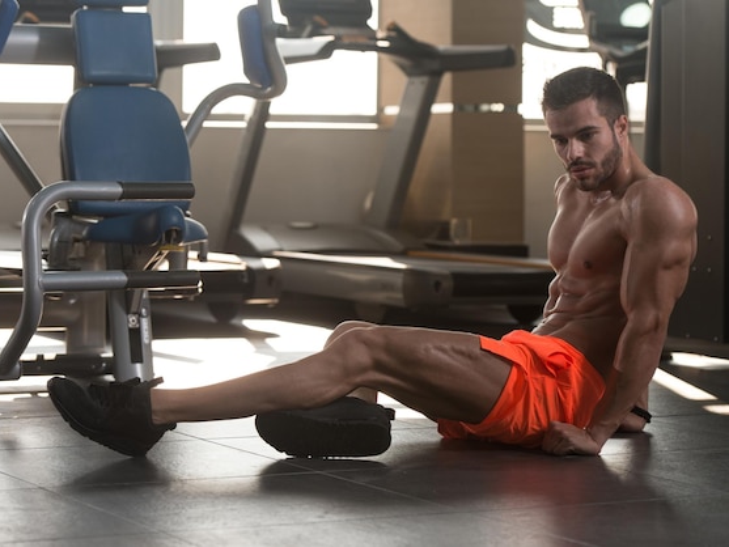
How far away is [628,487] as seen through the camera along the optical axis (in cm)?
370

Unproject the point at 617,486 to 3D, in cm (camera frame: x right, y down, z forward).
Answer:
(49, 41, 372)

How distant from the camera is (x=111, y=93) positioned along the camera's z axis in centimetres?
569

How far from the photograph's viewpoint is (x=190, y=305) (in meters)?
11.0

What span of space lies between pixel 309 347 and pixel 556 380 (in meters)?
3.79

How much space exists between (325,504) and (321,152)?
8.86 metres

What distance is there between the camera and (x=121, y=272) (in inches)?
188

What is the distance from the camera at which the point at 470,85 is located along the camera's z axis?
38.8ft

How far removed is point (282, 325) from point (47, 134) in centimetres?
257

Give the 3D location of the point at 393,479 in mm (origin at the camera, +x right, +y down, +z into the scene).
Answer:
(56, 401, 3766)

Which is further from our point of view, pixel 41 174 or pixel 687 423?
pixel 41 174

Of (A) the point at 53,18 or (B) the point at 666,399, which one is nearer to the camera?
(B) the point at 666,399

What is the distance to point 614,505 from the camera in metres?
3.45

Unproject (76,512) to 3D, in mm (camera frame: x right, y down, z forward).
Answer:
(-489, 406, 3283)

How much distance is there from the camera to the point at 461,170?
11.7 meters

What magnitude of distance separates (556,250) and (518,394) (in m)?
0.52

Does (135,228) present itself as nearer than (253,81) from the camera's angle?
Yes

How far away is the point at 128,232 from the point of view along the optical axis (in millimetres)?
5331

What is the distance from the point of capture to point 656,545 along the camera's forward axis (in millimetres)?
3015

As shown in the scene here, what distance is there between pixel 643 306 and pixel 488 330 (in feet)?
16.3

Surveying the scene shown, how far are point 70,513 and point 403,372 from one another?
93 centimetres

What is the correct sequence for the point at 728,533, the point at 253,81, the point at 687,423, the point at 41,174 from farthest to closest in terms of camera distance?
the point at 41,174 > the point at 253,81 > the point at 687,423 > the point at 728,533

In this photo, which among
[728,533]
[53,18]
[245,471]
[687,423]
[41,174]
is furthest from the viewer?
[41,174]
